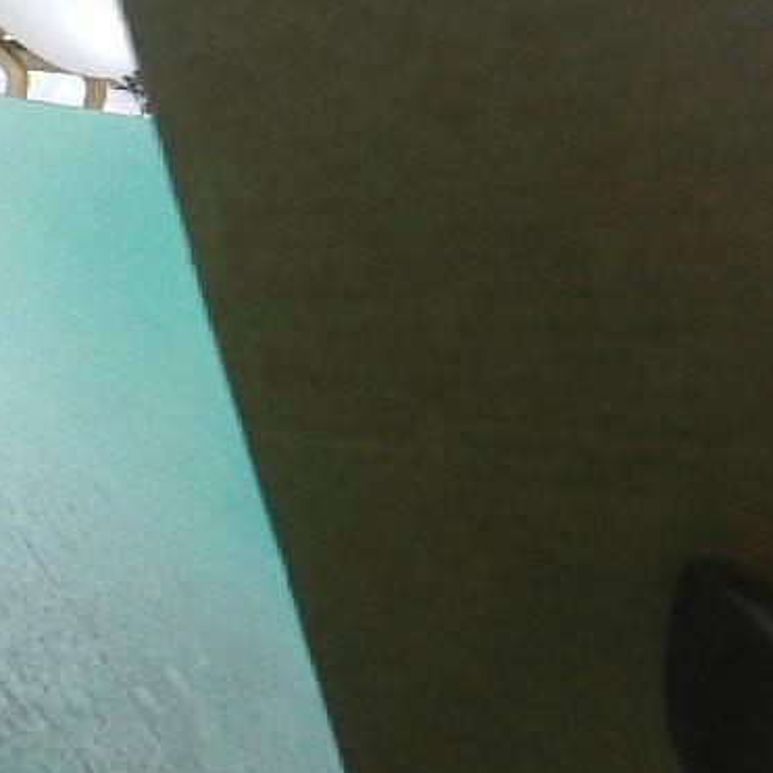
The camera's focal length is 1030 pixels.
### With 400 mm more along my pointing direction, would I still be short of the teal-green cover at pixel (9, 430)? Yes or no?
No

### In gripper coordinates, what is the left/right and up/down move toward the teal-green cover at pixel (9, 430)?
Shift 121 mm to the left and 111 mm down.

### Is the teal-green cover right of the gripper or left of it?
That's left.

